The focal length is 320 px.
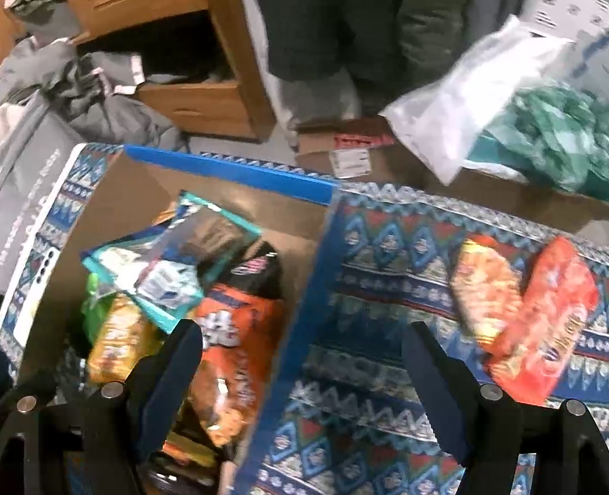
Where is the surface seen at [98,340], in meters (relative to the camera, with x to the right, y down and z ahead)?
(-0.151, 0.069, 0.195)

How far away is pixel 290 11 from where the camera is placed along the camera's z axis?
35.9cm

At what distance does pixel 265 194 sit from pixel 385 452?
0.235 metres

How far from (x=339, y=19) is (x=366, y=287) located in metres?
0.369

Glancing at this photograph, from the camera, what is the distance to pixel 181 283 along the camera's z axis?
234 millimetres

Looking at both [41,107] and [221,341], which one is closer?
[221,341]

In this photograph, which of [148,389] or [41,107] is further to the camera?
[41,107]

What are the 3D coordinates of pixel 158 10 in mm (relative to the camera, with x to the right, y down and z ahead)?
(-292, -475, 470)

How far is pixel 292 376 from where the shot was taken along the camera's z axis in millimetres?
236

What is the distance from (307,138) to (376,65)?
0.321 m

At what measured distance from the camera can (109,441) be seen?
0.053 metres

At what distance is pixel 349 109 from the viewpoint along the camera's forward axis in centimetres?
71.8

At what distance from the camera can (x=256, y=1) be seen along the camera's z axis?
1.227 ft

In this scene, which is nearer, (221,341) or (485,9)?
(221,341)

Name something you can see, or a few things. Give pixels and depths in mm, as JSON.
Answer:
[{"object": "paler orange-yellow packet", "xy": [486, 296], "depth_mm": 212}, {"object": "red bag", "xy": [550, 319], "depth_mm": 211}]

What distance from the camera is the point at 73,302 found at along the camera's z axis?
257mm

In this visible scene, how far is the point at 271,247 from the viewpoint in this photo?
0.235 meters

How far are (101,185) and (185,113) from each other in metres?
0.621
